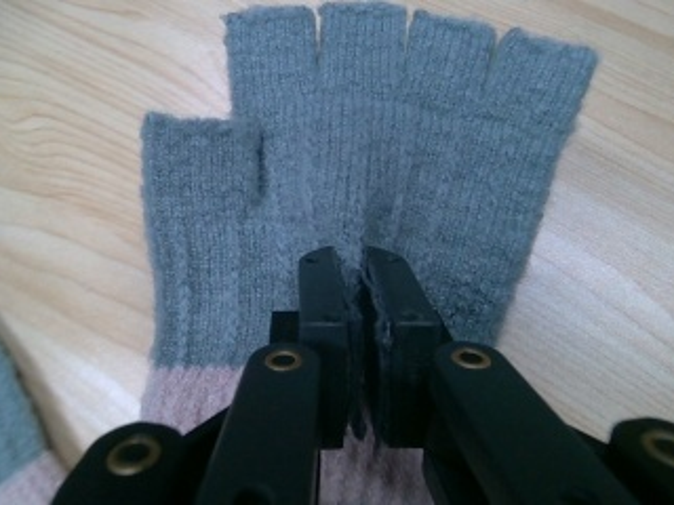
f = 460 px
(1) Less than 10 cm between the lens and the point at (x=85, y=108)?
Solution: no
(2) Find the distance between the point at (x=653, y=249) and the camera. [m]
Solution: 0.180 m
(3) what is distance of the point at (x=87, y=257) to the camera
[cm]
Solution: 19.4 cm
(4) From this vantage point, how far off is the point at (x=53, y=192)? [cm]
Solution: 20.3 cm
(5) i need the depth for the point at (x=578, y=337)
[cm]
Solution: 17.4 cm
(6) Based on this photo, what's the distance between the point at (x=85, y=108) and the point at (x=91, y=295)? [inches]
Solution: 3.7 in
